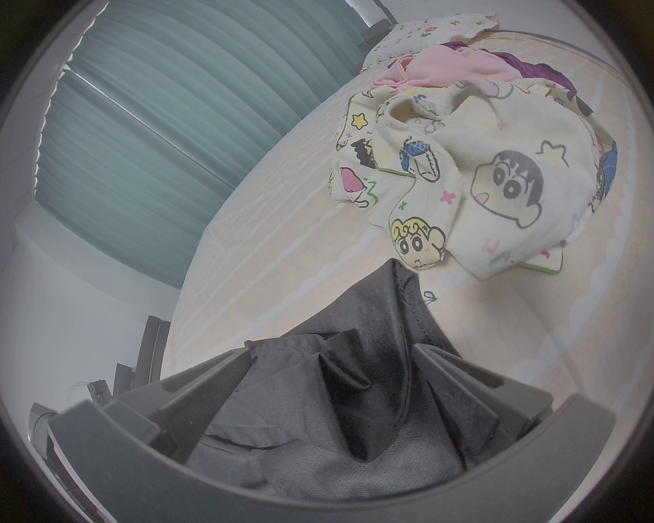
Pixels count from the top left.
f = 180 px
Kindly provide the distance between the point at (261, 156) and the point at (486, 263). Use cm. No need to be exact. 155
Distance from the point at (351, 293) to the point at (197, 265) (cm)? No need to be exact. 88
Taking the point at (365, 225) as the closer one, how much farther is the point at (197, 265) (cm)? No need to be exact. 56
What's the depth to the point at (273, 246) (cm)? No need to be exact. 28
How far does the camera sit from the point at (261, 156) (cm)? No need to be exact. 123
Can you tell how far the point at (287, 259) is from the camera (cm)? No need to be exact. 24
